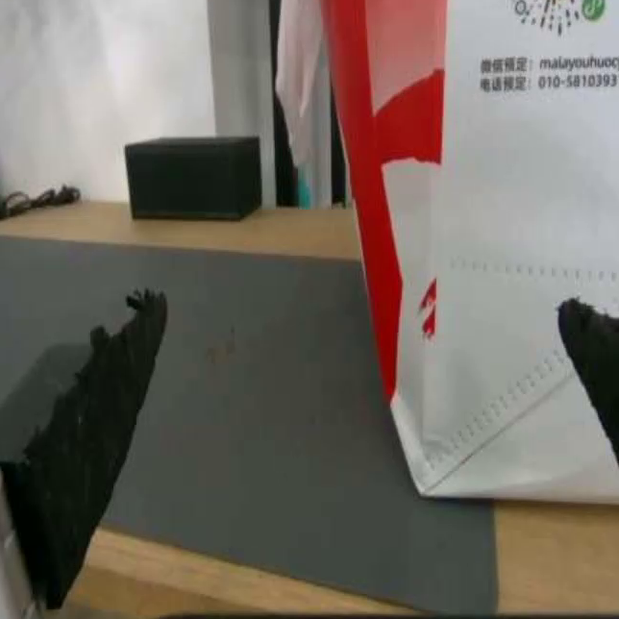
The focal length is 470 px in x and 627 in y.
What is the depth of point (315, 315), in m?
0.487
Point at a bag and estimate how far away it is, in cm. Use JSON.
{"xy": [562, 128], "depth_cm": 20.9}
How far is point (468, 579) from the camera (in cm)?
22.5
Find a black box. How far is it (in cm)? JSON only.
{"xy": [182, 178], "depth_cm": 78.3}
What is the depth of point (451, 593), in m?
0.220
